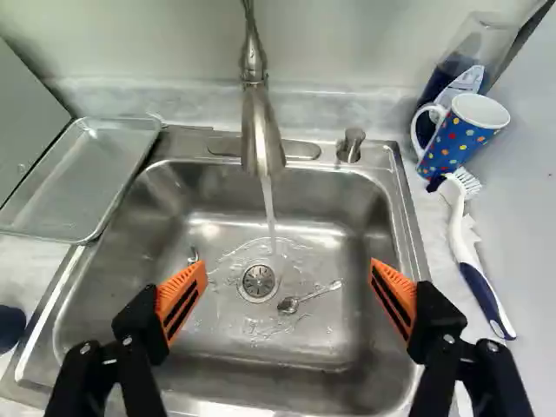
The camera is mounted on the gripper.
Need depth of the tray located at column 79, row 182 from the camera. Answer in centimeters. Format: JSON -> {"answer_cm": 44.5}
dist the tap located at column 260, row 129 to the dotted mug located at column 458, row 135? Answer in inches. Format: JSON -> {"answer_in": 13.1}
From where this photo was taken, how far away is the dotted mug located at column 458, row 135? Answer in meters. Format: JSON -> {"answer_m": 0.336}
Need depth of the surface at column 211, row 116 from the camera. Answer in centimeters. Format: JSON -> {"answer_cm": 51.0}
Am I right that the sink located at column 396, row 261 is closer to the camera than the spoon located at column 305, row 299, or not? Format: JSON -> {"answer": true}
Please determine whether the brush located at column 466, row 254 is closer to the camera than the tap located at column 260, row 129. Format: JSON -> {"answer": false}
